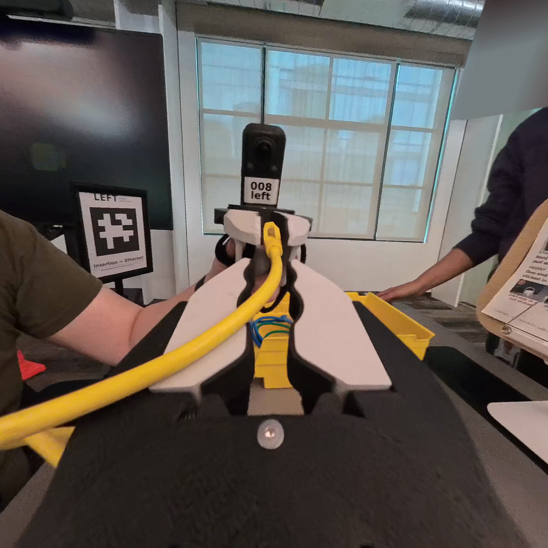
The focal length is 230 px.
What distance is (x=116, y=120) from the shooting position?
3.980 ft

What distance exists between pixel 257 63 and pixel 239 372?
3.410 m

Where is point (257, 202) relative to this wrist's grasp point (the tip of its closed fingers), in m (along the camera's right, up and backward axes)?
(-0.019, 0.079, -0.129)

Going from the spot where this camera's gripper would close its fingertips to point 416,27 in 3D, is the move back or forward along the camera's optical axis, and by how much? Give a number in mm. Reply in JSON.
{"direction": "forward", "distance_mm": 1894}

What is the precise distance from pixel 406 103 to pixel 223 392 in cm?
378.8

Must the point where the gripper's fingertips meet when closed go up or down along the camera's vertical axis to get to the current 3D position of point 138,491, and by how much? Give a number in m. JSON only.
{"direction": "down", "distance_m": 0.047}

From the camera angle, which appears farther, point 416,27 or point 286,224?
point 416,27

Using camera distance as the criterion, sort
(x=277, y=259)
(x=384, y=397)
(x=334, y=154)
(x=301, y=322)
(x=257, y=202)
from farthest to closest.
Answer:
(x=334, y=154) → (x=257, y=202) → (x=277, y=259) → (x=301, y=322) → (x=384, y=397)

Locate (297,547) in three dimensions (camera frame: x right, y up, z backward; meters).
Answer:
(0.004, -0.044, -0.037)

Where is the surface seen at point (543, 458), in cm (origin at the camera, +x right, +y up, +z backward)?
(32.9, -22.6, -28.1)

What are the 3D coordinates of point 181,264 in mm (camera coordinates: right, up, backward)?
(-1062, 113, -2628)

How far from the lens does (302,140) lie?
2.765 metres

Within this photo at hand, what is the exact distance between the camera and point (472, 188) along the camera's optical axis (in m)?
2.711

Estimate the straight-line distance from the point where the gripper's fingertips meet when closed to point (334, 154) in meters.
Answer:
3.155

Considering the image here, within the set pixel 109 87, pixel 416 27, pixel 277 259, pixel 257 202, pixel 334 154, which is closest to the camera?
pixel 277 259

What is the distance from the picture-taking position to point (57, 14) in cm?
106.4

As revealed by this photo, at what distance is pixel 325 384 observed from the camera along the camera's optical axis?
0.216ft

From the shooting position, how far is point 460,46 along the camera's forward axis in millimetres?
2546

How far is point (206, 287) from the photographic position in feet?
0.339

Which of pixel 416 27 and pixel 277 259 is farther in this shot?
pixel 416 27

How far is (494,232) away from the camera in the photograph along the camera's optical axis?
1.967 ft

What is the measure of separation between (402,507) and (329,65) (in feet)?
11.695

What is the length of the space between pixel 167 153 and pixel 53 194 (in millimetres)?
653

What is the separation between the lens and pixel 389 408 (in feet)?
0.193

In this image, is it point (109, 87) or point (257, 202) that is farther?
point (109, 87)

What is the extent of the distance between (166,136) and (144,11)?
6.213 feet

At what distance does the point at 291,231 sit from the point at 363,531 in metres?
0.130
